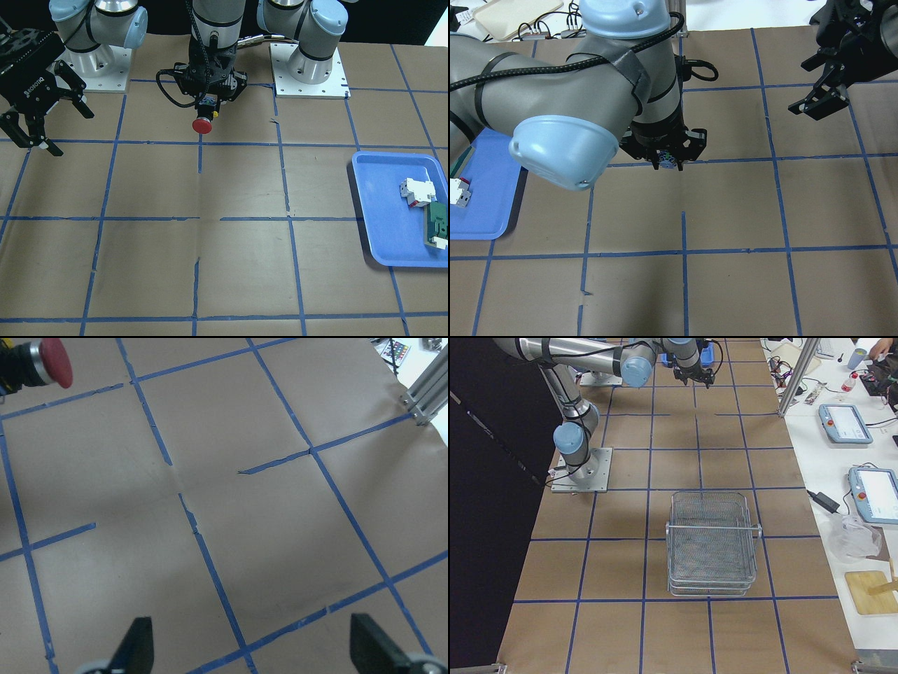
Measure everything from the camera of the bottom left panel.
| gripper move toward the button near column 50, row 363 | Left by 13.5 cm, up by 15.0 cm and forward by 8.5 cm |
